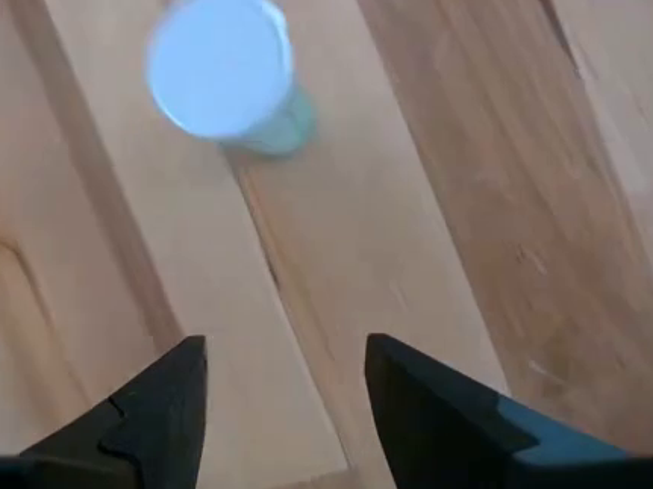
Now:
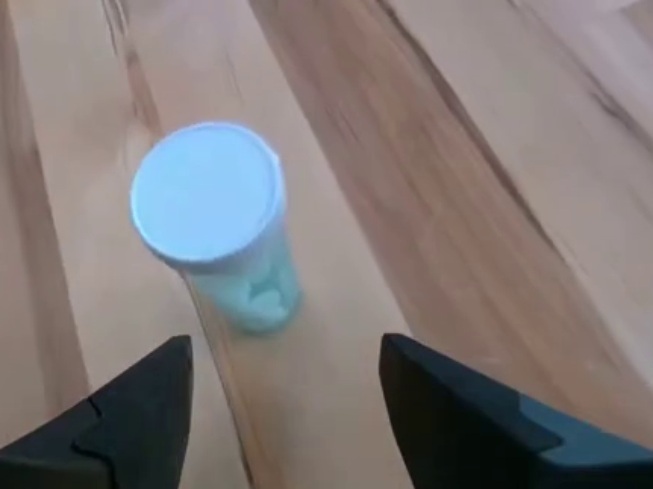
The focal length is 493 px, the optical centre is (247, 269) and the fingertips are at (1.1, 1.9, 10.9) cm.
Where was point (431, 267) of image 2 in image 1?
[440, 88]
